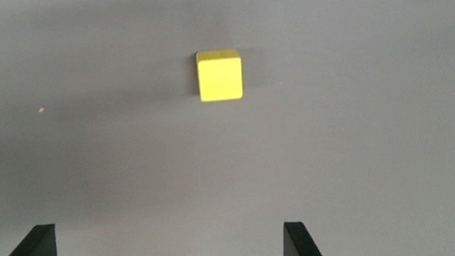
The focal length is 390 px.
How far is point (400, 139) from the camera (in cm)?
53.9
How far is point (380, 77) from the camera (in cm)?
50.8
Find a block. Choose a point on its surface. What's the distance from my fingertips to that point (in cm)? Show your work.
Where the fingertips would meet: at (170, 230), depth ≈ 16.4 cm
Block: at (219, 65), depth ≈ 44.3 cm
Forward = object depth − fingertip depth = 44.3 − 16.4 = 27.9 cm
Right of the fingertips ≈ 3.7 cm
Down from the fingertips ≈ -8.7 cm
Distance = √(forward² + right² + down²) = √(27.9² + 3.7² + (-8.7)²) = 29.5 cm
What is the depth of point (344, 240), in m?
0.59
